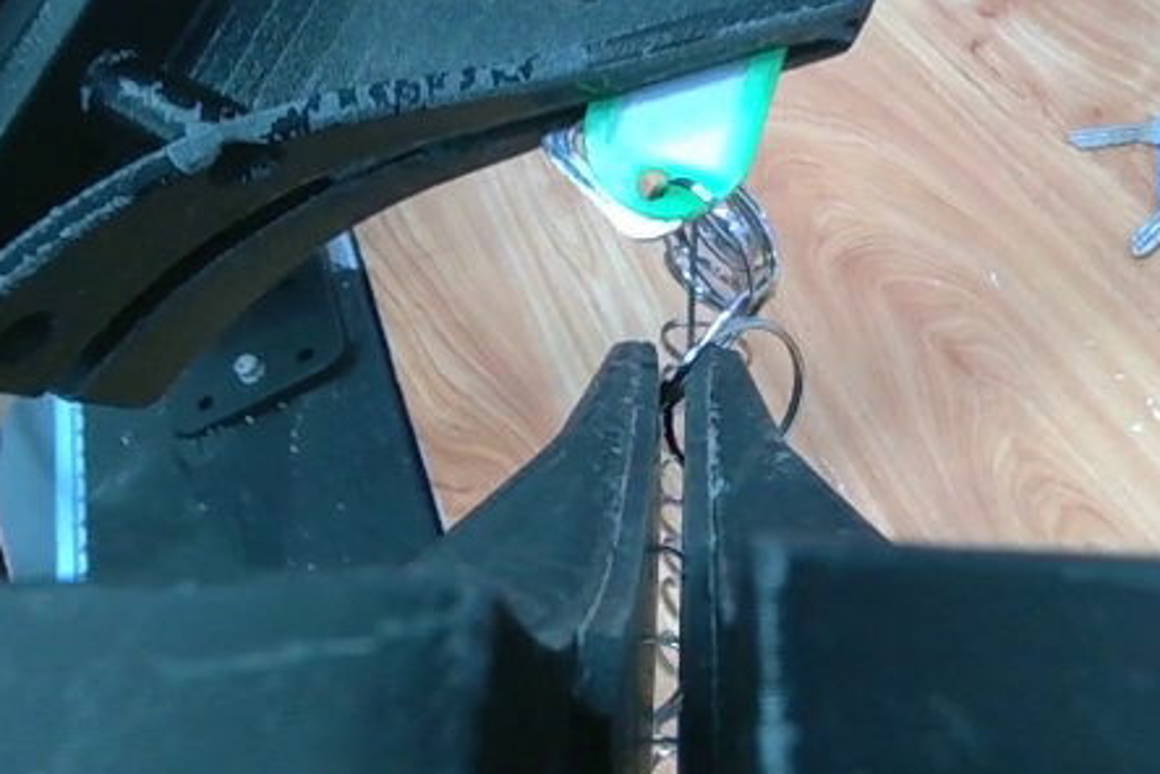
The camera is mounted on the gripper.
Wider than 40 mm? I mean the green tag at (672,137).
No
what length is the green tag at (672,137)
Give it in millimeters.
23 mm end to end.
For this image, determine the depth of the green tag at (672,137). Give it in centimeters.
I'd estimate 13.9 cm.
